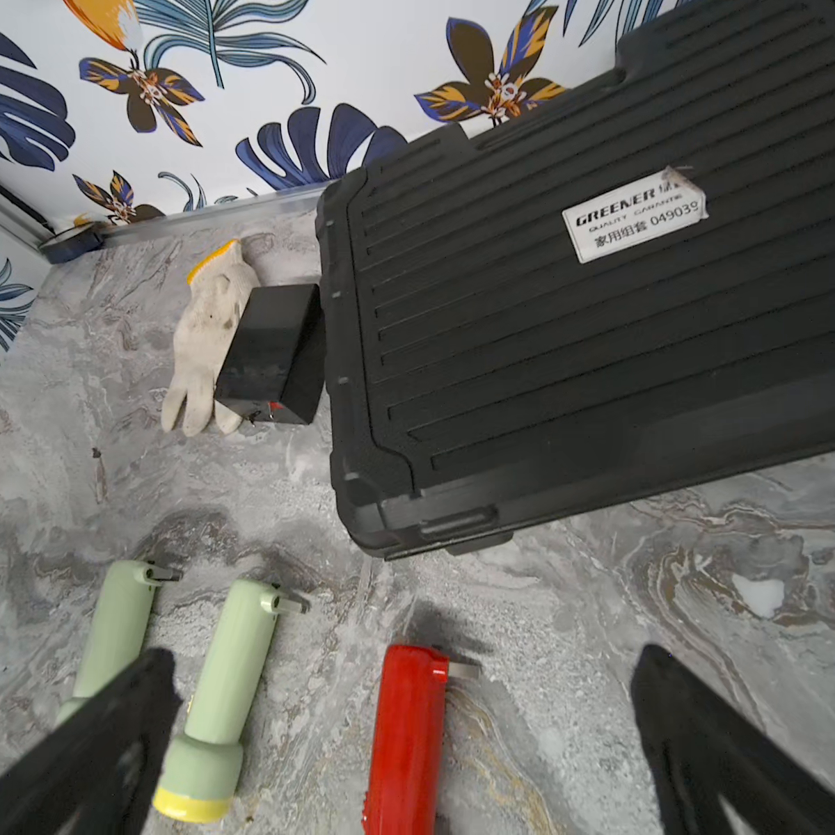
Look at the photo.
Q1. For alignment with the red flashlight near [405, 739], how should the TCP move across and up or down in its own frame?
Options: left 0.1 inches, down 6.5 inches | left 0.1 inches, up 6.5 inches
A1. left 0.1 inches, down 6.5 inches

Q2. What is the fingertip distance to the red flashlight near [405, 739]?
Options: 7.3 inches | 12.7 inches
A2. 7.3 inches

